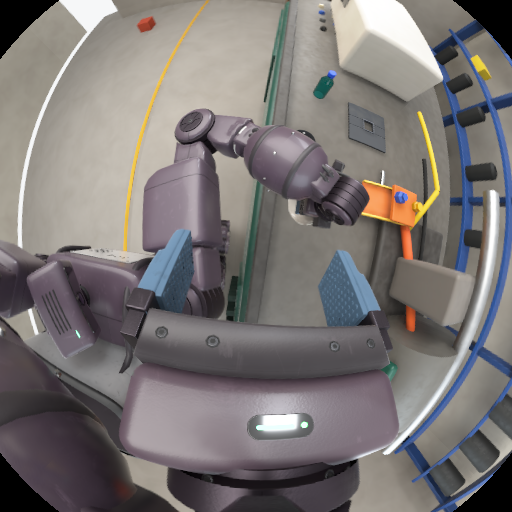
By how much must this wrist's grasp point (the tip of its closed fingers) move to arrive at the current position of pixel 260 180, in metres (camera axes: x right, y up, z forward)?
(0.004, 0.139, 0.200)

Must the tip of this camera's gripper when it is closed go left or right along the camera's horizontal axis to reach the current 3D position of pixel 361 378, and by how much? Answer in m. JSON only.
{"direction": "right", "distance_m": 0.033}

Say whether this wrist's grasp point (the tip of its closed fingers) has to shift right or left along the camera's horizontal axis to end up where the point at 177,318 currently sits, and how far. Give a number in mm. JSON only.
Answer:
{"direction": "left", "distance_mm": 32}

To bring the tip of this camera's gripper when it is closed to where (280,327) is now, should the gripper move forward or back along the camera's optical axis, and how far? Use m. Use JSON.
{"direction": "back", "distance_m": 0.065}

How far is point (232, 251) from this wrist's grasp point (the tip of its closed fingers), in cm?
151.0

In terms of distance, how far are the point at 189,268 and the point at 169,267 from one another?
31mm

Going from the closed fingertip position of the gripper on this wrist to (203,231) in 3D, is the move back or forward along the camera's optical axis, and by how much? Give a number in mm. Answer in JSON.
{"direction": "forward", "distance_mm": 183}

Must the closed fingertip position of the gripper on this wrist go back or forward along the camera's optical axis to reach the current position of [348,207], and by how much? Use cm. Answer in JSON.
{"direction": "forward", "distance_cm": 14.3}

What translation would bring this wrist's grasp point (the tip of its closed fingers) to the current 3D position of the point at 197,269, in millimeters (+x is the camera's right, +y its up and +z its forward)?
(-102, -19, 183)

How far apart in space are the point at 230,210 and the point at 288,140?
1338 millimetres

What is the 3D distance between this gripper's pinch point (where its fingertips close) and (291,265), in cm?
59.8

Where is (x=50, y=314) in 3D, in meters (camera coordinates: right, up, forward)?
(-0.296, -0.084, 0.158)

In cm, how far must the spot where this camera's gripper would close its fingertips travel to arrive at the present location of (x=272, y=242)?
56.9

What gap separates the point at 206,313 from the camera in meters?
0.310

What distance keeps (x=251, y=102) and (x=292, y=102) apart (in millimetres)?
1139

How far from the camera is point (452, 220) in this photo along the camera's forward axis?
165.1cm

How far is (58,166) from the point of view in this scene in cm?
130.3

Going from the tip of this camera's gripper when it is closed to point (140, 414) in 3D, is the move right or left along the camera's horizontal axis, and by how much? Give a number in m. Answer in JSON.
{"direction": "left", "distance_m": 0.036}

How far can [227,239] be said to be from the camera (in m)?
1.085

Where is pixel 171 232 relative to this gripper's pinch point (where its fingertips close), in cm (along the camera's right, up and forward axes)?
(-15.2, 4.5, 18.6)
